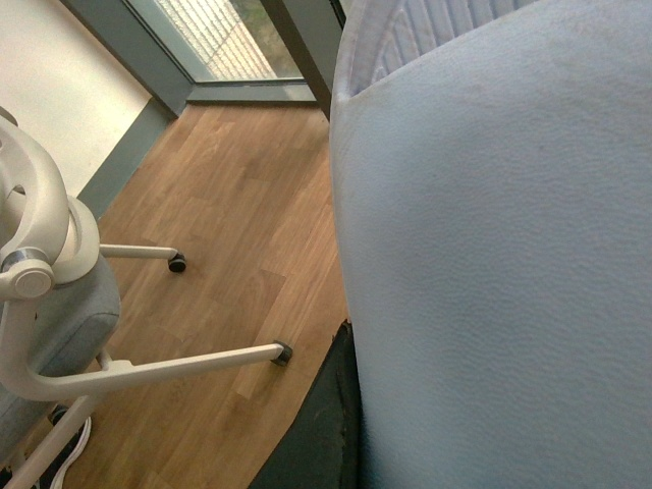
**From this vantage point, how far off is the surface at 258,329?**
About 86.7 cm.

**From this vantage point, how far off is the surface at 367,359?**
About 7.2 cm.

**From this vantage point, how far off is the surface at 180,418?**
About 85.1 cm.

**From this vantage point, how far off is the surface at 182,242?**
About 114.7 cm.

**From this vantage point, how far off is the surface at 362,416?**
About 6.9 cm.

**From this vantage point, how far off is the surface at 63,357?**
About 50.3 cm.

